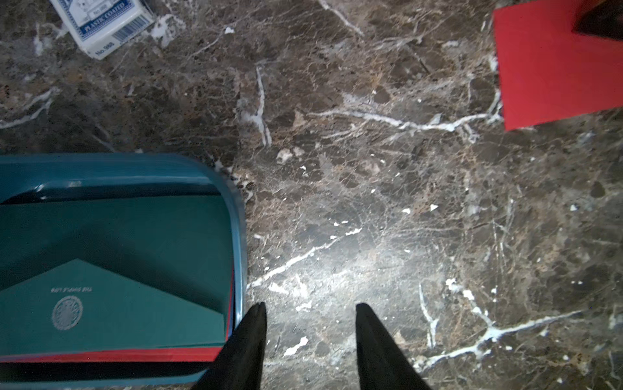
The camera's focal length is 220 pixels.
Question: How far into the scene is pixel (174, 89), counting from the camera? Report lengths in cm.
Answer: roughly 21.3 cm

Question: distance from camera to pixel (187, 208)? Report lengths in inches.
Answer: roughly 7.7 in

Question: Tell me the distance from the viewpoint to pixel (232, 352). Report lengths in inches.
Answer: roughly 2.7 in

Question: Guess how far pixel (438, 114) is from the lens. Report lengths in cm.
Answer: roughly 22.0 cm

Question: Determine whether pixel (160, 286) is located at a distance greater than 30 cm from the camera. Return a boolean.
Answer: false

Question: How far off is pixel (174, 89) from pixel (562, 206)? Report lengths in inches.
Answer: roughly 16.3 in

